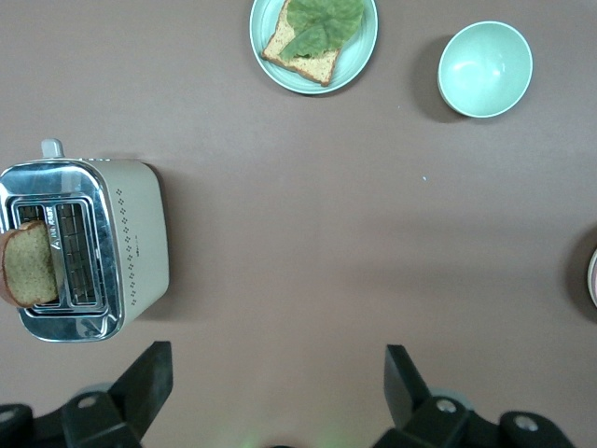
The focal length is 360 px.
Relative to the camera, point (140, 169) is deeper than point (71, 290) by 9 cm.
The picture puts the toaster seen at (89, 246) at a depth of 47 cm.
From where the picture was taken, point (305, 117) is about 60 cm away.
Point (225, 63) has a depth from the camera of 59 cm.
